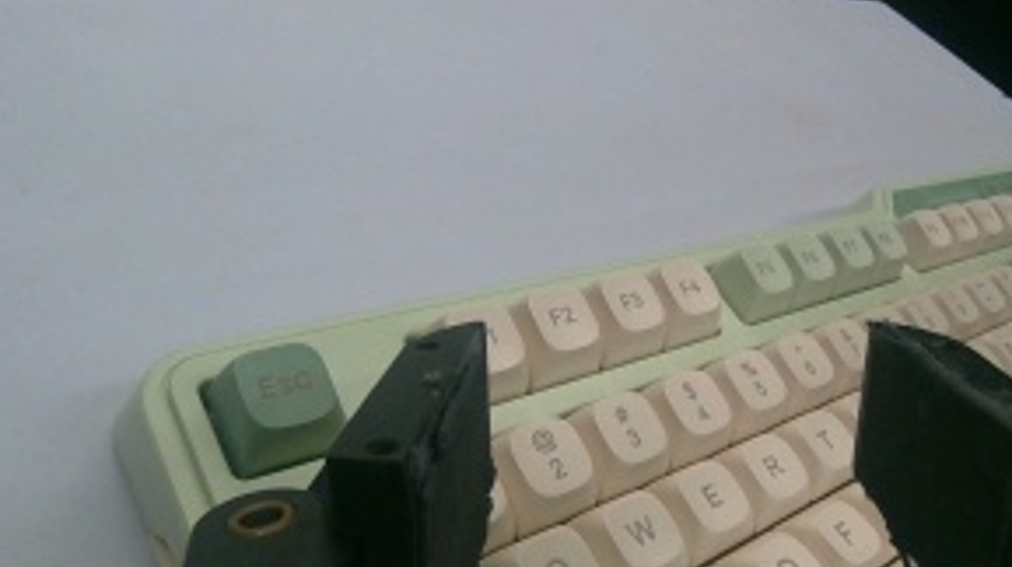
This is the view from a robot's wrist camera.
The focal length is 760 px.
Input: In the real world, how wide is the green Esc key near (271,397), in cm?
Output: 2.0
